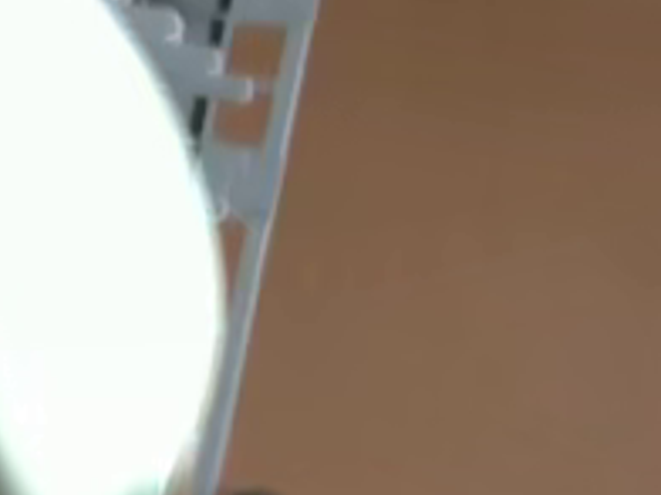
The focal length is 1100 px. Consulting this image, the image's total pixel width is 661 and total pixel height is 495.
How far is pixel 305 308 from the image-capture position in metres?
0.717

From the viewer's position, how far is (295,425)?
711 mm

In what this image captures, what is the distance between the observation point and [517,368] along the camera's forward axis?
0.698 metres

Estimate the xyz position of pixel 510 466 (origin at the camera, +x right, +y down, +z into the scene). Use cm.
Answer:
(10.3, 12.8, 69.3)

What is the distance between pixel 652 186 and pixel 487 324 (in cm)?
12.8

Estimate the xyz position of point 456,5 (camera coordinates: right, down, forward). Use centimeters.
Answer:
(7.9, -15.8, 72.0)

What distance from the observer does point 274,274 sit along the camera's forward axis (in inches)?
28.37

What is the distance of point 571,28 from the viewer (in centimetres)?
70.9

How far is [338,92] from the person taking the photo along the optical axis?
72.5cm

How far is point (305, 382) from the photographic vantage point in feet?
2.340

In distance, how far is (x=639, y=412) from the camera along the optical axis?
2.254ft

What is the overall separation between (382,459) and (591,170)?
8.60 inches

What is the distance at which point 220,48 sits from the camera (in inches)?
20.65

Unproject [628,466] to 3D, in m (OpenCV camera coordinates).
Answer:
(0.167, 0.124, 0.685)
